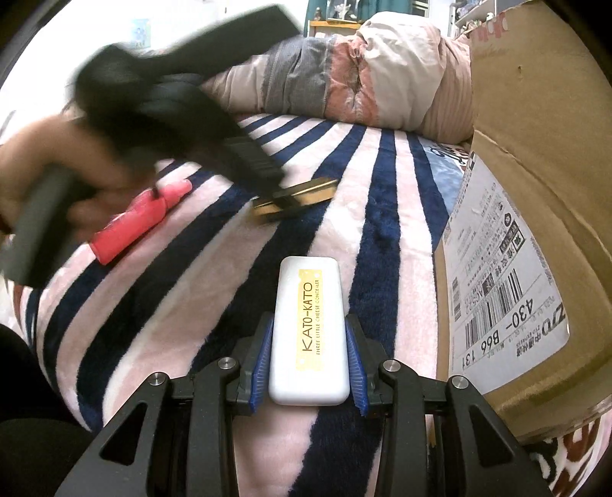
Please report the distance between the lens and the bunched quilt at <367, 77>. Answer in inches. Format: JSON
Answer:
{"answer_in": 15.2}
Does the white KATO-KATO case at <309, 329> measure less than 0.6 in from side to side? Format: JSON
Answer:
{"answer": false}
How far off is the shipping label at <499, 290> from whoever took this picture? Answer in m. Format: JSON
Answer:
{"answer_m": 0.068}
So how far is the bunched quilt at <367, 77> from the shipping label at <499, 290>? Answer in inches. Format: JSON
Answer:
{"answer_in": 20.7}
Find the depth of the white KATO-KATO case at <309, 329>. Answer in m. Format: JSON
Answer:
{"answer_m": 0.106}
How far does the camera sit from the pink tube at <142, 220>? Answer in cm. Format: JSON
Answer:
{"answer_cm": 16.0}
